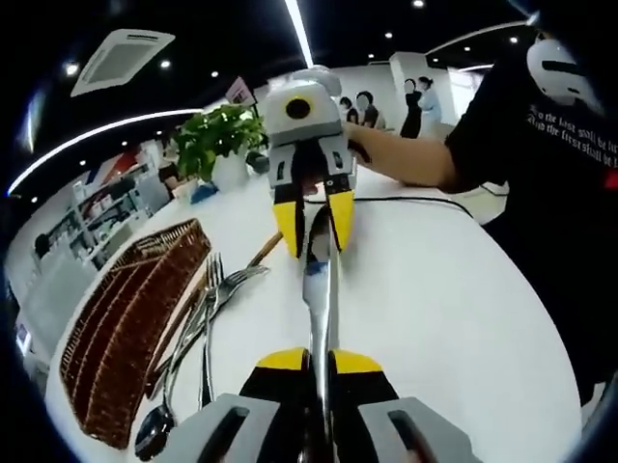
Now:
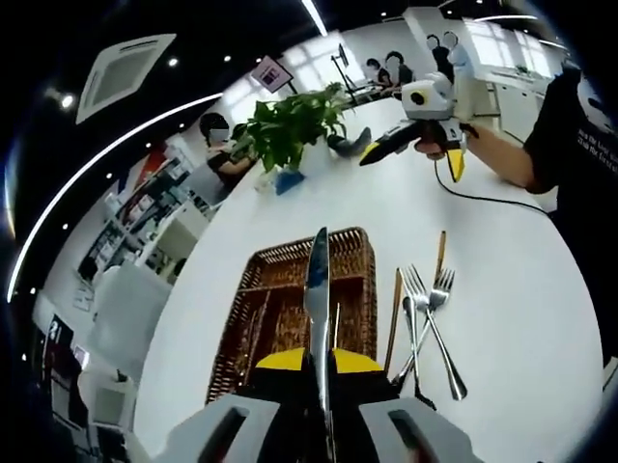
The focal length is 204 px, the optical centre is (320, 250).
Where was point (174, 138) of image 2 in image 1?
[149, 143]
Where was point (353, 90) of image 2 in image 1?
hidden
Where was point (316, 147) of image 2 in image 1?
[229, 160]
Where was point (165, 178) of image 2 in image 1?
[129, 182]
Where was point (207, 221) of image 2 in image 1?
hidden
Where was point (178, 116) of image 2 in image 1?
[158, 121]
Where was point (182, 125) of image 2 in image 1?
[159, 133]
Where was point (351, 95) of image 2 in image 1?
hidden
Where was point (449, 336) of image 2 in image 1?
[218, 344]
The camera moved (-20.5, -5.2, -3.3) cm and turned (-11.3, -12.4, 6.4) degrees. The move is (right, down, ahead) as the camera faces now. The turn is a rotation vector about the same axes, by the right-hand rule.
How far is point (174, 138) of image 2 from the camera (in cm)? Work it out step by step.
Same point in image 1: (149, 143)
Lens distortion: too large to triangulate
Depth by eye ≈ 361.7 cm
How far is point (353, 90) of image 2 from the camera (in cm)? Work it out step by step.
Same point in image 1: hidden, so can't triangulate
Depth by eye ≈ 208.7 cm
